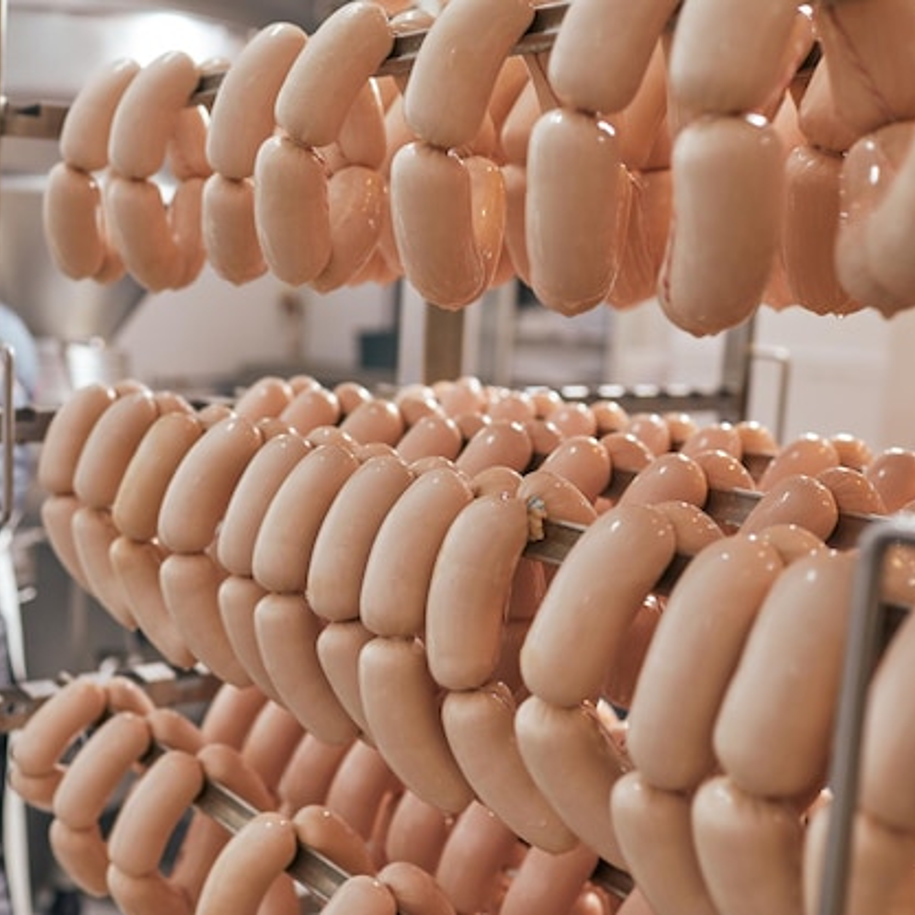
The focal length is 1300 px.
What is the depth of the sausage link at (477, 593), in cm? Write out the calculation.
Opposite edges: (494, 495), (448, 691)
Actual span ~ 10.5 cm
Apparent span = sqrt((494 - 448)**2 + (691 - 495)**2) = 201 px
Distance from the camera = focal length * actual span / apparent span = 1300 * 10.5 / 201 = 67.9 cm
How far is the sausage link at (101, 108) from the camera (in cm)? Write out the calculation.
Opposite edges: (121, 58), (81, 172)
Actual span ~ 9.0 cm
Apparent span = sqrt((121 - 81)**2 + (172 - 58)**2) = 121 px
Distance from the camera = focal length * actual span / apparent span = 1300 * 9.0 / 121 = 96.7 cm
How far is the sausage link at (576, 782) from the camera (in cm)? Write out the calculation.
Opposite edges: (525, 699), (624, 867)
Actual span ~ 9.5 cm
Apparent span = sqrt((624 - 525)**2 + (867 - 699)**2) = 195 px
Distance from the camera = focal length * actual span / apparent span = 1300 * 9.5 / 195 = 63.3 cm
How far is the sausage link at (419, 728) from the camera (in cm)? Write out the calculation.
Opposite edges: (380, 638), (439, 810)
Actual span ~ 10.2 cm
Apparent span = sqrt((439 - 380)**2 + (810 - 638)**2) = 182 px
Distance from the camera = focal length * actual span / apparent span = 1300 * 10.2 / 182 = 72.9 cm
